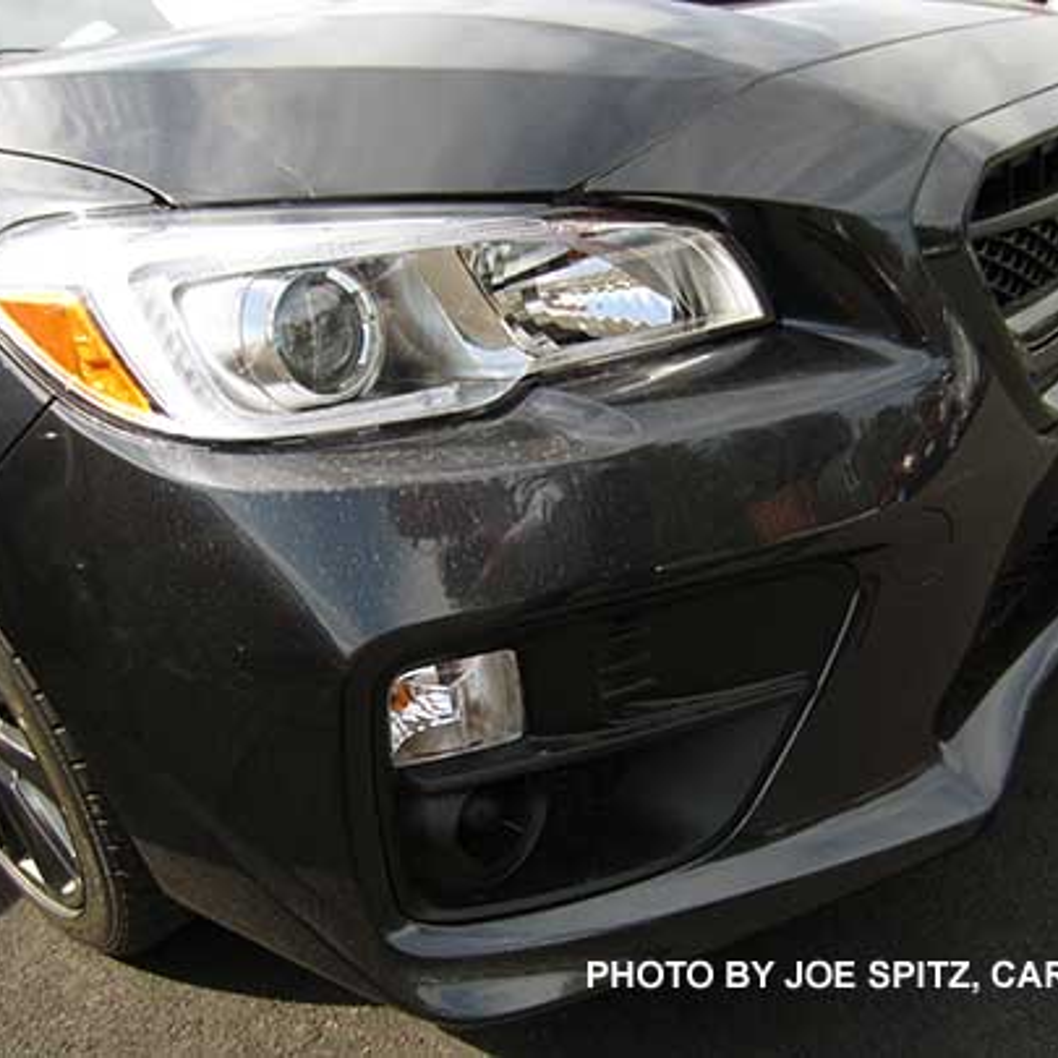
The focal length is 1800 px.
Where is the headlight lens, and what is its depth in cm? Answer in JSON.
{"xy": [343, 312], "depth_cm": 127.0}
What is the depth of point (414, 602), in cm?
121.0
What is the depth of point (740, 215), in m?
1.34
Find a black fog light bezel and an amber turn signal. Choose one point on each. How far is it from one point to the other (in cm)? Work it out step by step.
Black fog light bezel: at (594, 751), depth ≈ 130.4 cm
Amber turn signal: at (74, 346), depth ≈ 127.5 cm
Offset across the image ≈ 47.0 cm
Depth offset = 130.4 - 127.5 = 2.9 cm
Straight-line distance = √(offset across the image² + depth offset²) = √(47.0² + 2.9²) = 47.1 cm
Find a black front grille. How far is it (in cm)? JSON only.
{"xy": [1051, 207], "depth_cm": 154.7}
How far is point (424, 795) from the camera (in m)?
1.29
